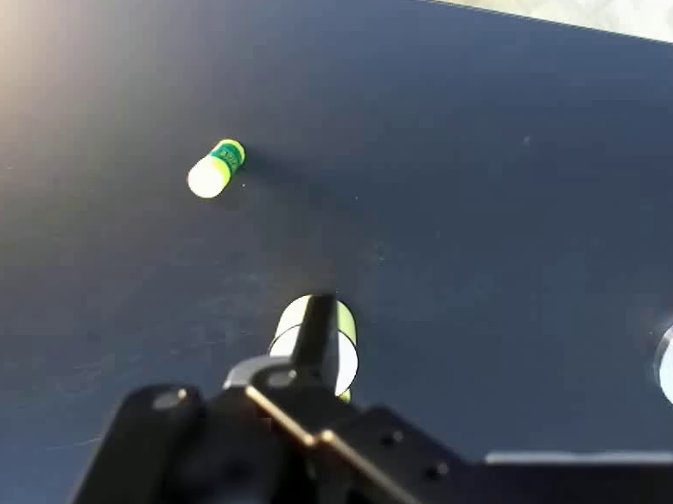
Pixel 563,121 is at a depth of 65.8 cm.
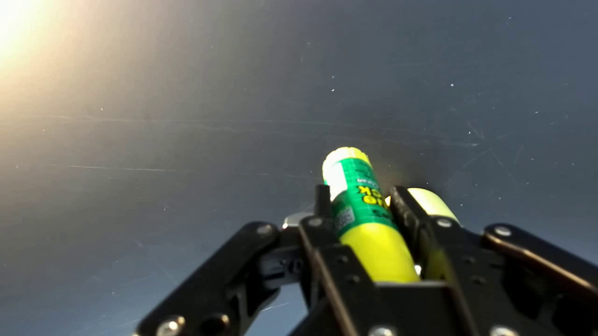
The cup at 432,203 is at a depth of 38.3 cm.
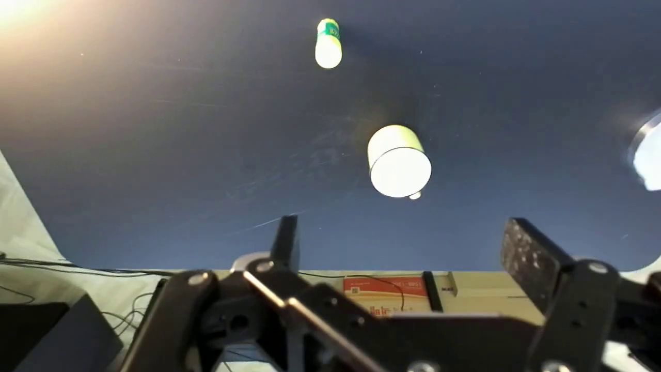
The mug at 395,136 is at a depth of 59.8 cm.
